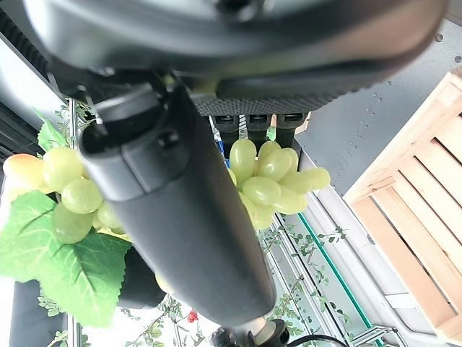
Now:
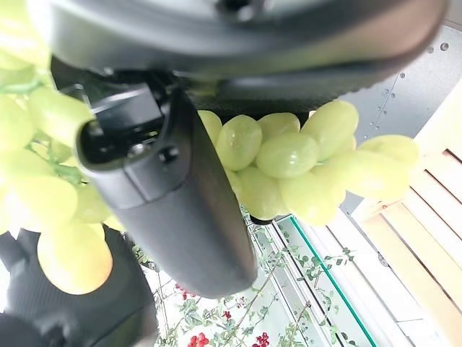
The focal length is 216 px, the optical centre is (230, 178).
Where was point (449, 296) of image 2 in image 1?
[428, 273]
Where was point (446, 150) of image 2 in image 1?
[434, 138]
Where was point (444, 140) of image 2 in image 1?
[432, 128]
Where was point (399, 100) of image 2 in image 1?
[394, 88]
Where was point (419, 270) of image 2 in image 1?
[402, 248]
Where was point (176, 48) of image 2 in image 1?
on the gripper
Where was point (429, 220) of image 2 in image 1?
[416, 203]
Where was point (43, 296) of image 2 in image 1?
hidden
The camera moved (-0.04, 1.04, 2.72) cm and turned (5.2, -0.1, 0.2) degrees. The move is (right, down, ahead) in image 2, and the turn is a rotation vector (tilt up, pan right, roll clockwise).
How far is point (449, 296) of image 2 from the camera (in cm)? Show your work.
Same point in image 1: (428, 273)
Lens distortion: too large to triangulate
Depth ≈ 41.4 cm
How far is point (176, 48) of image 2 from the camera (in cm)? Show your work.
Same point in image 1: it moves with the camera, so can't triangulate
Depth ≈ 4.3 cm
